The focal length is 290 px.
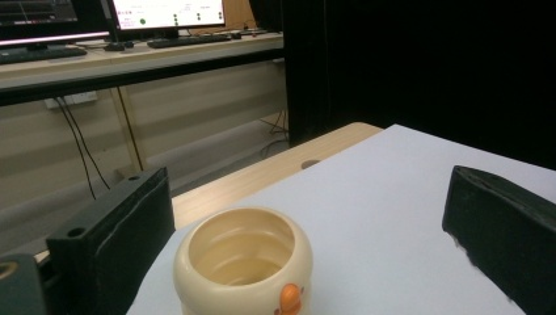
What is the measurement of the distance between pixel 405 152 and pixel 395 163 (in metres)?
0.05

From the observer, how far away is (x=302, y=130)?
1589 mm

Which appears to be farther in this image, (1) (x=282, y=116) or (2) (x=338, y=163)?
(1) (x=282, y=116)

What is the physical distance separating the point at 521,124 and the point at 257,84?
131.9 cm

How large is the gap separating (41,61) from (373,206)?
1.40 meters

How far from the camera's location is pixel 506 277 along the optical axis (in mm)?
70

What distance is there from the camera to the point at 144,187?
0.256 feet

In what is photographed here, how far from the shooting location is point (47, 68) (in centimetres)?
101.4

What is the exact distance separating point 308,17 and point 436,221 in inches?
47.35

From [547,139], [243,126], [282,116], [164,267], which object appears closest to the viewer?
[164,267]

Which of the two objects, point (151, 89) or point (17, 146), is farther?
point (151, 89)

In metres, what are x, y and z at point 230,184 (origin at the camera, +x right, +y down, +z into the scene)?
(-0.082, 0.046, 0.490)

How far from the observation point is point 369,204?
400mm

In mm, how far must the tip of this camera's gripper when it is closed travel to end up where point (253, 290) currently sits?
99

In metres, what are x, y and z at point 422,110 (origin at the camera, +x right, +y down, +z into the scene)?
(0.551, -0.178, 1.079)

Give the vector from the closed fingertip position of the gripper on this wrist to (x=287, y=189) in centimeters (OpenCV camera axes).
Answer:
(0.5, 4.2, 32.4)

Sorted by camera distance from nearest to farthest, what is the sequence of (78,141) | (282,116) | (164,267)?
(164,267) < (78,141) < (282,116)

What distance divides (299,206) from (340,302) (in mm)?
149

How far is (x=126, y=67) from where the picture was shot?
0.94 metres

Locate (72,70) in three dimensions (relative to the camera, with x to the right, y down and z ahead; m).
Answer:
(-0.760, -0.323, 1.044)

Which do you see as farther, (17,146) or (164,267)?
(17,146)

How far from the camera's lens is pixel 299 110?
1520 millimetres

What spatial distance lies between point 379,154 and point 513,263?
48.0 cm

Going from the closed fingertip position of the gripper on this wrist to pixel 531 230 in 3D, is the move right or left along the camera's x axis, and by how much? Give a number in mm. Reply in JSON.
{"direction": "right", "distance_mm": 47}

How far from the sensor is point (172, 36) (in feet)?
5.42

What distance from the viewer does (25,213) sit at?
121.6 cm

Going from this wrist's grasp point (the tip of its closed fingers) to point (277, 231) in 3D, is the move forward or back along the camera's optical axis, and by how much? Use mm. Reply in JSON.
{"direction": "forward", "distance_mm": 130}
